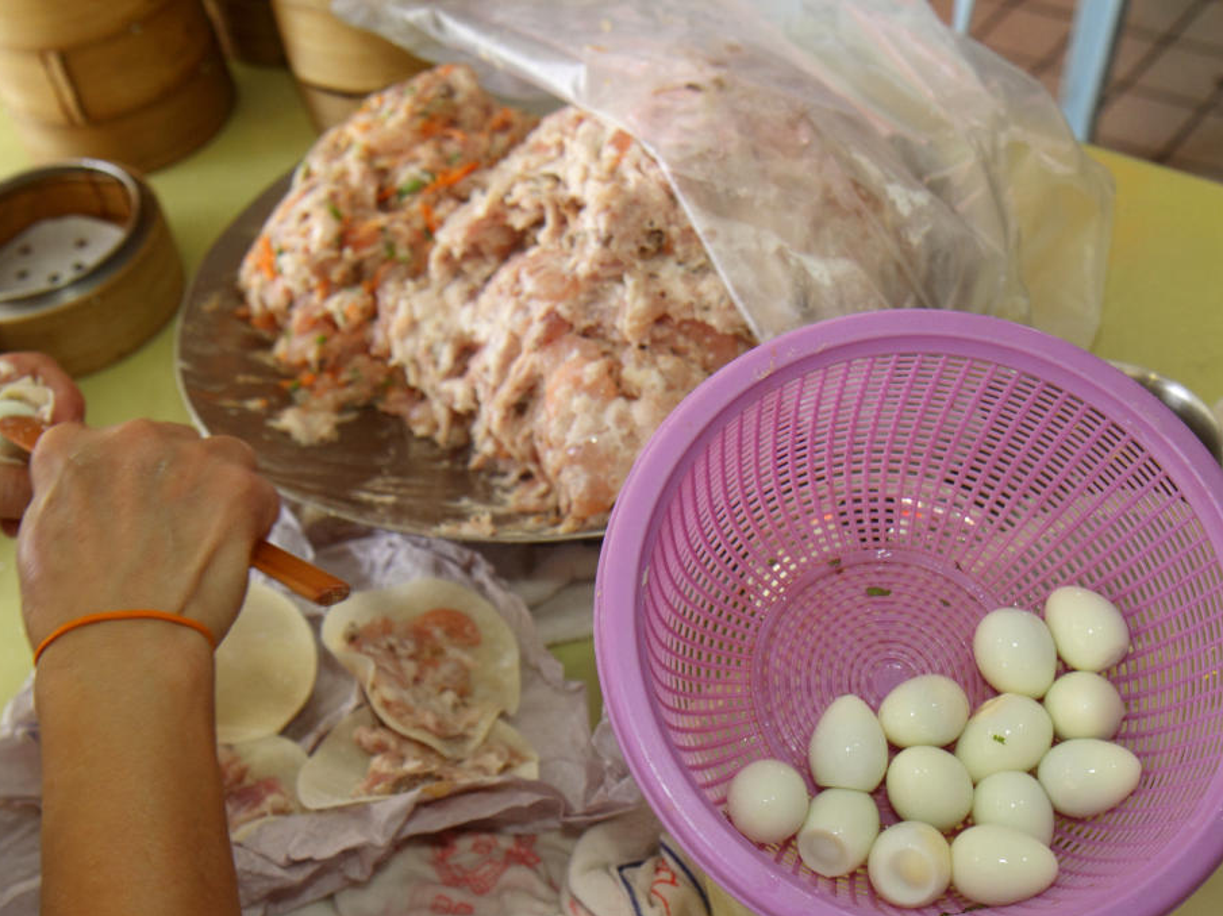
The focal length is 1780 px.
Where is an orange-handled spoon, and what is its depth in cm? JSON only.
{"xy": [264, 550], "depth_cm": 66.2}
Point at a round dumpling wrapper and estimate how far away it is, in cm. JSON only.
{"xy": [418, 766], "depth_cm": 69.0}
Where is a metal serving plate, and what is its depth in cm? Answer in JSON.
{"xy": [366, 439], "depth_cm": 81.8}
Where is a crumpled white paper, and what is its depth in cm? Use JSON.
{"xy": [276, 855], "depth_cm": 66.6}
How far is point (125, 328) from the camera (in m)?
0.90
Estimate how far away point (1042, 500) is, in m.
0.65
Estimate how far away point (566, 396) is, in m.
0.74
